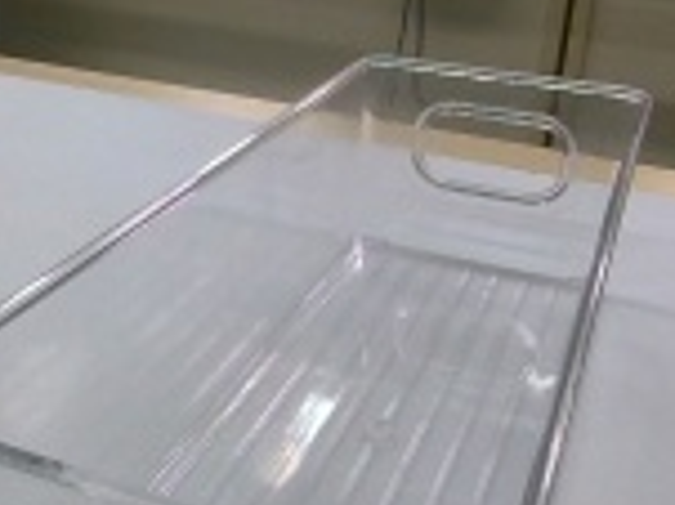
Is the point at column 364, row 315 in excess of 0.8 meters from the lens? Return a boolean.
False
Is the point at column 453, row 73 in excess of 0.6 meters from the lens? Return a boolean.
False
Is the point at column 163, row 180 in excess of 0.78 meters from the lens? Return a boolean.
False
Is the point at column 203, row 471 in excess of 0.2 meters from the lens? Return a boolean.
True
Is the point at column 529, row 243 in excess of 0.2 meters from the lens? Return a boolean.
True
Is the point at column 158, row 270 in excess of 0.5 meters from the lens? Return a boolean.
False
